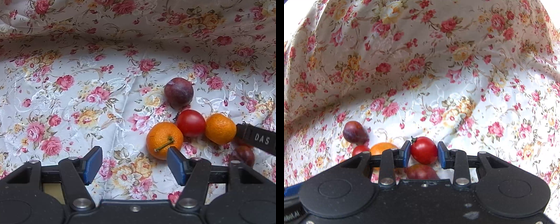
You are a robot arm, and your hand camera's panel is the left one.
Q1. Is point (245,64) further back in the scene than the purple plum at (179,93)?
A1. yes

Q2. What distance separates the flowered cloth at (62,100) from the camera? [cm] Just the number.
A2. 23

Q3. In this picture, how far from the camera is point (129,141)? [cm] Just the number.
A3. 22

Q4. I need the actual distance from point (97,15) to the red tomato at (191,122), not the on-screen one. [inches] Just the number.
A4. 7

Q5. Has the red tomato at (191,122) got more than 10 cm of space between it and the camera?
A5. yes

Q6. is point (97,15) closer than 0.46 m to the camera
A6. yes

